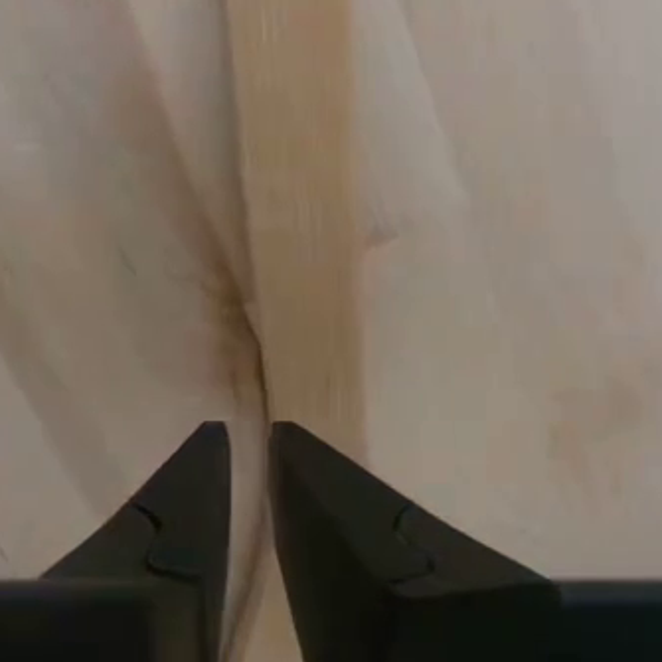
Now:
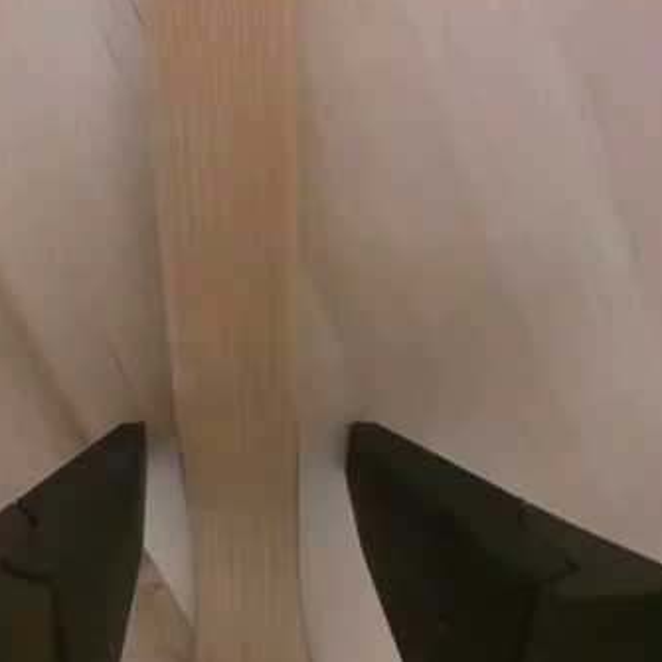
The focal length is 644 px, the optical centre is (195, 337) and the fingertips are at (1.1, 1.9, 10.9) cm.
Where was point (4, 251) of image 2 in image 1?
[164, 77]
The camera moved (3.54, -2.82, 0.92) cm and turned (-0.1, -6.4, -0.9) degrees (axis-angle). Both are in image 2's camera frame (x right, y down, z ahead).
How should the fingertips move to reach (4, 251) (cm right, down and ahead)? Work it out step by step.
In image 1: (164, 77)
Lens distortion: small
With the camera's turn undone = (164, 77) rotated by (0.1, 6.4, 0.9) degrees = (240, 75)
Parallax in x = 240 − 4 = 236 px
Pixels from centre = 240 − 195 = 45 px
Depth = (focal length × move right − pixels from centre × move ahead) ÷ parallax = (644 × 3.54 − 45 × 0.92) ÷ 236 = (2279.76 − 41.4) ÷ 236 = 2238.36 ÷ 236 = 9.5 cm
Right of the camera = (x − centre x) × depth ÷ focal length = (4 − 195) × 9.5 ÷ 644 = -2.8 cm
Down from the camera = (y − centre y) × depth ÷ focal length = (251 − 337) × 9.5 ÷ 644 = -1.3 cm
From the fingertips = (right, down, depth) − fingertips = (-2.8, -1.3, 9.5) − (1.1, 1.9, 10.9) = (-3.9, -3.2, -1.4) cm
If I closed now, would that point be between the fingertips? no
